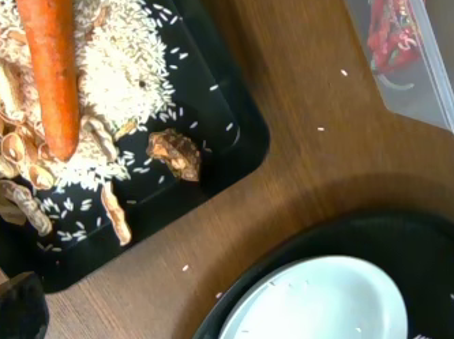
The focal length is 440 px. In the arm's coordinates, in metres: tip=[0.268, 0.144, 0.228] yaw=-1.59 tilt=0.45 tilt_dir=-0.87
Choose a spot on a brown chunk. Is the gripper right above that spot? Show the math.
Brown chunk: pixel (173, 149)
Where the gripper would land: (148, 133)
Gap right in the image ≈ 0.015 m
Gap up in the image ≈ -0.010 m
Image right, in the arm's axes = (cos(yaw), sin(yaw)) = (cos(-1.59), sin(-1.59)) = (-0.019, -1.000)
Image up, in the arm's axes = (-sin(yaw), cos(yaw)) = (1.000, -0.019)
Move = gap right × image right + gap up × image up = 0.015 × (-0.019, -1.000) + (-0.010) × (1.000, -0.019) = (-0.010, -0.015) m
Goal = tip + move = (0.268, 0.144) + (-0.010, -0.015) = (0.258, 0.129) m
Distance to move = √((-0.010)² + (-0.015)²) = 0.018 m
Lined up (within 0.02 m)? 0.018 < 0.02, so yes
